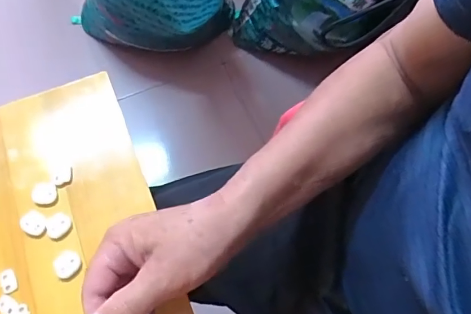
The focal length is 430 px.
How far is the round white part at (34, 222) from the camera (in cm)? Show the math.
Edge pixels: (32, 210), (32, 237)
Actual size ≈ 2.5 cm
Size in pixels = 237 − 210 = 27 px
Distance = focal length × actual size ÷ size in pixels = 430 × 2.5 ÷ 27 = 39.8 cm
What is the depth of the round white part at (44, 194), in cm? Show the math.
Edge pixels: (31, 194), (58, 194)
Actual size ≈ 2.6 cm
Size in pixels = 58 − 31 = 27 px
Distance = focal length × actual size ÷ size in pixels = 430 × 2.6 ÷ 27 = 41.4 cm
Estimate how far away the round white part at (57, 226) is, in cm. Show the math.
Edge pixels: (58, 212), (58, 240)
Actual size ≈ 2.6 cm
Size in pixels = 240 − 212 = 28 px
Distance = focal length × actual size ÷ size in pixels = 430 × 2.6 ÷ 28 = 39.9 cm
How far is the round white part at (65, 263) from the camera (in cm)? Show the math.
Edge pixels: (67, 250), (67, 280)
Actual size ≈ 2.7 cm
Size in pixels = 280 − 250 = 30 px
Distance = focal length × actual size ÷ size in pixels = 430 × 2.7 ÷ 30 = 38.7 cm
